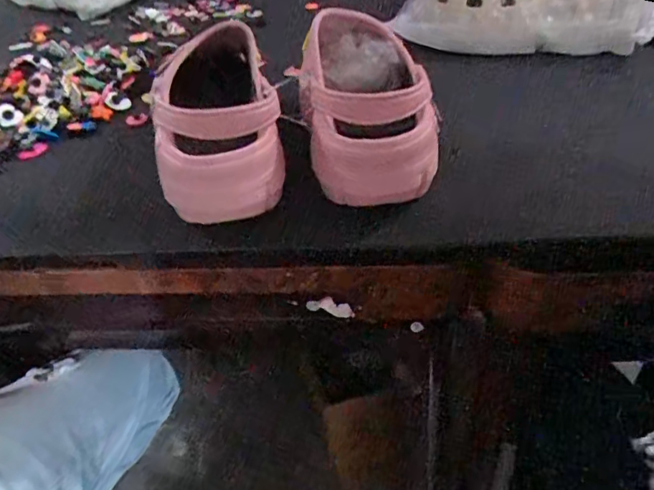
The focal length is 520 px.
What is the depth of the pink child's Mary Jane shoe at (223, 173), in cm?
42.5
